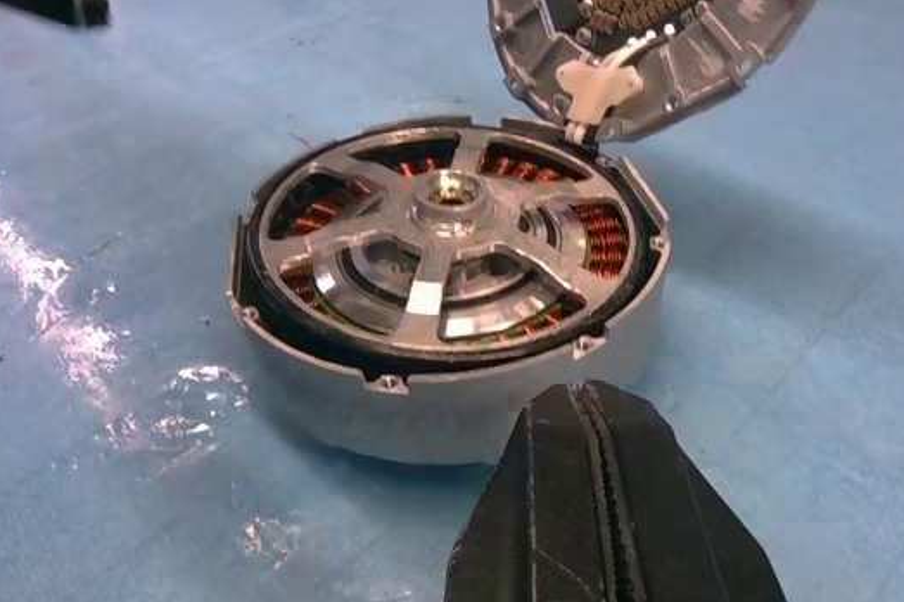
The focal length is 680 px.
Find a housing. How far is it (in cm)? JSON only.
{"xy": [457, 390], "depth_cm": 12.6}
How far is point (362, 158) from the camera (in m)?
0.175
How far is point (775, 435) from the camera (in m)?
0.151
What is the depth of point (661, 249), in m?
0.149
